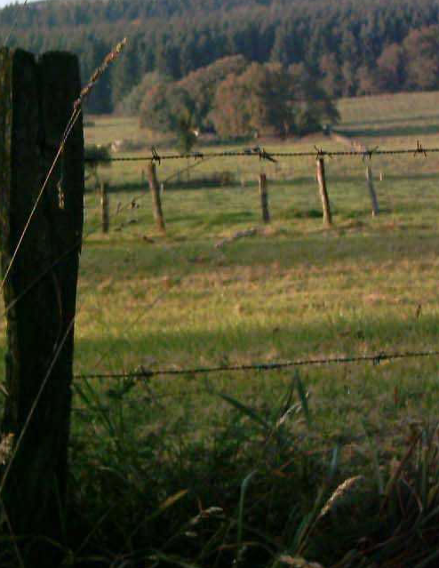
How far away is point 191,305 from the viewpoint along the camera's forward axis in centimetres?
1240

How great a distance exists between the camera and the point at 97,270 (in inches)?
670

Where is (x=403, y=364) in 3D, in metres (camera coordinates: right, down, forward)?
(1.19, 0.52, 7.38)

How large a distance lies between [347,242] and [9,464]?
18.8m

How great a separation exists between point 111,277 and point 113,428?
1284 cm

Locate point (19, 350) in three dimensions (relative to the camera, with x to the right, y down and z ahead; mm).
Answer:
(-507, 169, 2913)

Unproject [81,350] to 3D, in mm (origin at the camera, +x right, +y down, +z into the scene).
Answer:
(-1026, 494, 8502)

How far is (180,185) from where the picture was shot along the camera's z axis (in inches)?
1411

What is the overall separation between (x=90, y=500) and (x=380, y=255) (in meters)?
15.4

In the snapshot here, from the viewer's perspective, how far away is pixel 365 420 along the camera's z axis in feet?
17.6

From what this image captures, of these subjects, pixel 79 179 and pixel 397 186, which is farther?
pixel 397 186

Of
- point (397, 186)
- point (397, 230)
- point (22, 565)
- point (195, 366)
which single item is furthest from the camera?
point (397, 186)

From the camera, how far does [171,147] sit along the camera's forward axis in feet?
176

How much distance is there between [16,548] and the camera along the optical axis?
2697 millimetres

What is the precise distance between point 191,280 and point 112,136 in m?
55.7

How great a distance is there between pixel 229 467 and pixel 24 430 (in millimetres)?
646

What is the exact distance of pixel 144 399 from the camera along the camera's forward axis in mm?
3466

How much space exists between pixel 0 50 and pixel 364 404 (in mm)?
3548

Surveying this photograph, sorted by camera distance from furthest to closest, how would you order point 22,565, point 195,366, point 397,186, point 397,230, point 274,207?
1. point 397,186
2. point 274,207
3. point 397,230
4. point 195,366
5. point 22,565

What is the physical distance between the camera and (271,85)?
6478 centimetres

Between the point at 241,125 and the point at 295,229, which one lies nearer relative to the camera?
the point at 295,229

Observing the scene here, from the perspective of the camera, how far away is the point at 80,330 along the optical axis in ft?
30.9
